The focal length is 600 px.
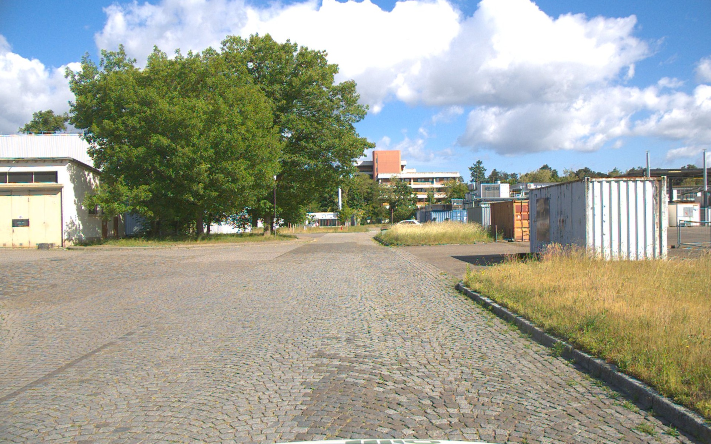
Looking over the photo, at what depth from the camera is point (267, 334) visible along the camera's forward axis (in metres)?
8.21

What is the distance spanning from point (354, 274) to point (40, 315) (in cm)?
878

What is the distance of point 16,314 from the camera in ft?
36.9

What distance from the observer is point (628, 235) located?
17903 mm

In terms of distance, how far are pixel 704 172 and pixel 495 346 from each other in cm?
7903

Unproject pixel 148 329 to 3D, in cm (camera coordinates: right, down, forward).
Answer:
(-325, 162, 914)

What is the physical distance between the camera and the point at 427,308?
11.0 metres

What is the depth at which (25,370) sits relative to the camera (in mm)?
6808

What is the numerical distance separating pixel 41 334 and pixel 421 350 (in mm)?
5851

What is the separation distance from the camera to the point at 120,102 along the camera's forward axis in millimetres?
37819

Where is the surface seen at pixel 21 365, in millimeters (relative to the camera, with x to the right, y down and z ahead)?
(-3978, 1639, 6993)

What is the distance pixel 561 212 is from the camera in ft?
66.1

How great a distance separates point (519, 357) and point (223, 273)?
13181 millimetres

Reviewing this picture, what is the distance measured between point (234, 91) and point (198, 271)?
24.7 meters

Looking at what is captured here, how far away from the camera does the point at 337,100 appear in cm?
5662

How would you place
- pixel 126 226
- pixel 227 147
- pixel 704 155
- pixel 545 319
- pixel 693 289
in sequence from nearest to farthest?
pixel 545 319, pixel 693 289, pixel 227 147, pixel 126 226, pixel 704 155

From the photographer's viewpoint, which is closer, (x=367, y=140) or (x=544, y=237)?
(x=544, y=237)

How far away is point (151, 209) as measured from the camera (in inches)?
1827

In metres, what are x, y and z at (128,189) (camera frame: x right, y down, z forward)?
(-15.18, -1.78, 38.99)

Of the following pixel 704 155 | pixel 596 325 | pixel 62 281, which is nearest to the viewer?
pixel 596 325

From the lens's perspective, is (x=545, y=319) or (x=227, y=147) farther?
(x=227, y=147)

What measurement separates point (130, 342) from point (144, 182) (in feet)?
112

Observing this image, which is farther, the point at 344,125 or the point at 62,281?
the point at 344,125
